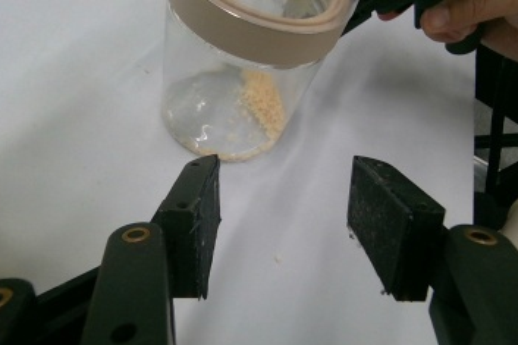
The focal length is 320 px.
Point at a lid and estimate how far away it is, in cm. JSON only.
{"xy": [281, 33], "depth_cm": 12.1}
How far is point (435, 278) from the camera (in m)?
0.073
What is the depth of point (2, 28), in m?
0.195
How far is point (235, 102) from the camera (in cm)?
15.5
